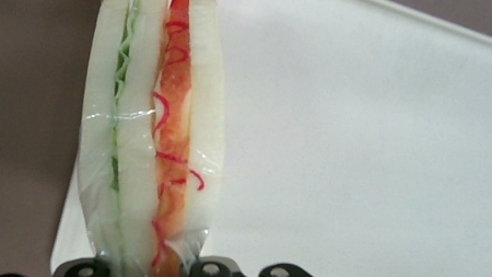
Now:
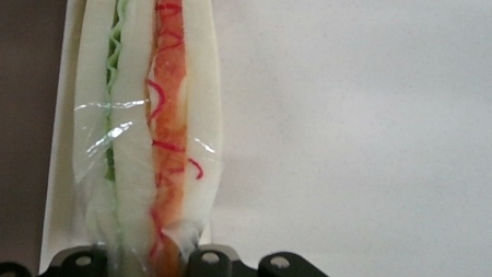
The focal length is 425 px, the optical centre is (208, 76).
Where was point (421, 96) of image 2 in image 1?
[338, 131]
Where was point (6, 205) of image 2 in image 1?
[36, 185]
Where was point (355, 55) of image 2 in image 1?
[297, 99]
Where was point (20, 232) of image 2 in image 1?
[44, 206]
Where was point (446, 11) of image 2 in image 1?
[359, 76]
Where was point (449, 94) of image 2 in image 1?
[357, 131]
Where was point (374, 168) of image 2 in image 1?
[303, 177]
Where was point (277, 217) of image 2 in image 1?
[233, 207]
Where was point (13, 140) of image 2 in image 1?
[49, 139]
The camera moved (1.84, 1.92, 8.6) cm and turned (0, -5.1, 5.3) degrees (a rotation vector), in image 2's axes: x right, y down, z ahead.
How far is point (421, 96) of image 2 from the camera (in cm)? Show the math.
In image 1: (338, 131)
Lens distortion: small
With the camera's turn undone = (338, 131) rotated by (0, 5.1, -5.3) degrees = (385, 118)
Parallax in x = 385 - 421 = -36 px
Pixels from centre = 385 - 208 = 177 px
Depth = (focal length × move right - pixels from centre × move ahead) / parallax = (425 × 1.84 - 177 × 8.6) / (-36) = (782 - 1522.2) / (-36) = -740.2 / (-36) = 20.6 cm
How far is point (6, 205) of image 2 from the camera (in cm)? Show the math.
In image 1: (36, 185)
Lens distortion: small
With the camera's turn undone = (36, 185) rotated by (0, 5.1, -5.3) degrees = (89, 195)
Parallax in x = 89 - 6 = 83 px
Pixels from centre = 89 - 208 = -119 px
Depth = (focal length × move right - pixels from centre × move ahead) / parallax = (425 × 1.84 - (-119) × 8.6) / 83 = (782 - (-1023.4)) / 83 = 1805.4 / 83 = 21.8 cm
